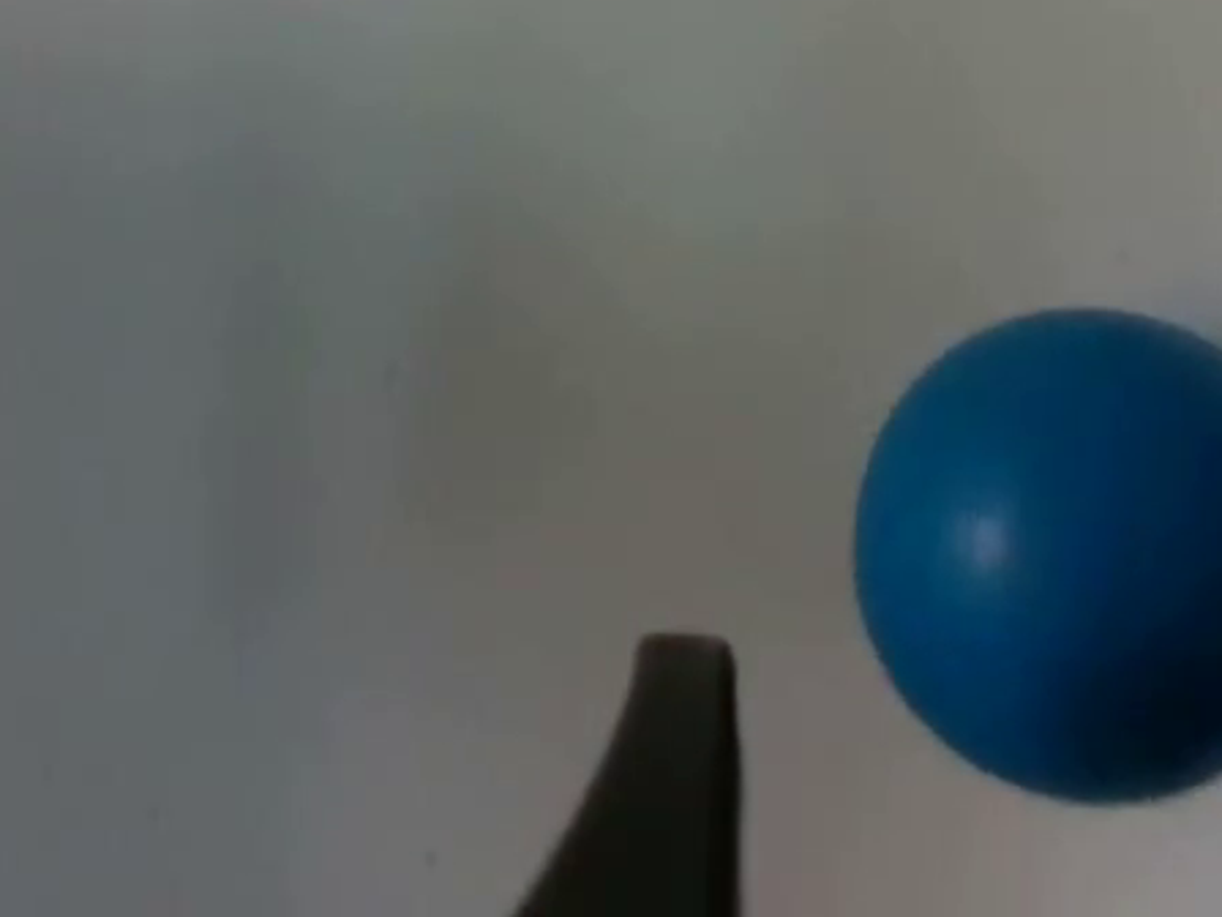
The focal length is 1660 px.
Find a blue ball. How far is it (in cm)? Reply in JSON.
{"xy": [1097, 549], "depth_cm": 14.6}
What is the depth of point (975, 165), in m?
0.185
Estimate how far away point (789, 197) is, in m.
0.188
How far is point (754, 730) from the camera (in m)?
0.192
